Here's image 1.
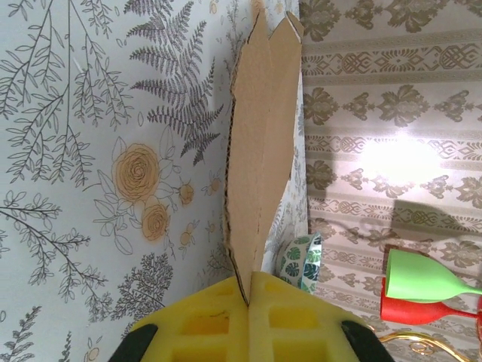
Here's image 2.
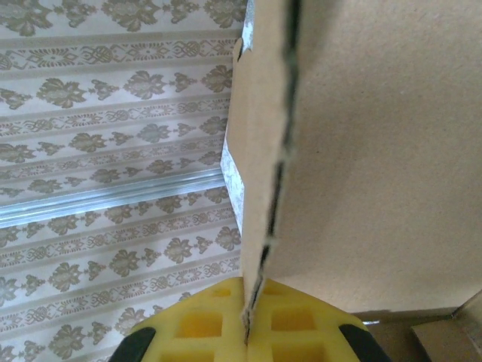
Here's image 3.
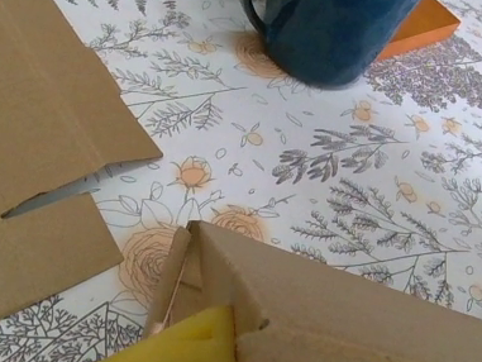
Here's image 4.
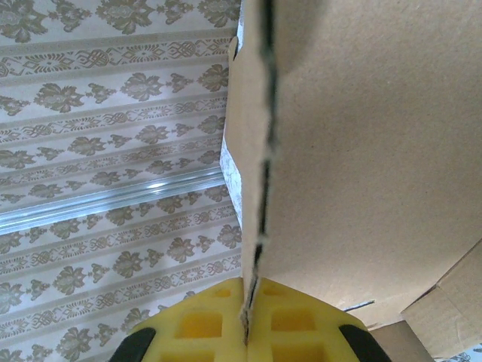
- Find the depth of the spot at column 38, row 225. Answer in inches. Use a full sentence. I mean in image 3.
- Relative to the camera, the spot at column 38, row 225 sits at a depth of 8.1 inches.
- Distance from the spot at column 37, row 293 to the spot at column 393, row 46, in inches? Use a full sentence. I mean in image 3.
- The actual distance between the spot at column 393, row 46 and the spot at column 37, row 293 is close to 11.9 inches.
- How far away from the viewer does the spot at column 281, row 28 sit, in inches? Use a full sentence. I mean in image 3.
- In camera coordinates, the spot at column 281, row 28 has a depth of 12.2 inches.
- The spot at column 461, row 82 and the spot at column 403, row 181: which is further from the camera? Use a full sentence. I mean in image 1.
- Comparing how far the spot at column 461, row 82 and the spot at column 403, row 181 are from the camera, the farther is the spot at column 403, row 181.
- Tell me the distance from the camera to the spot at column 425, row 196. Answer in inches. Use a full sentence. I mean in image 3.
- The estimated depth of the spot at column 425, row 196 from the camera is 12.0 inches.
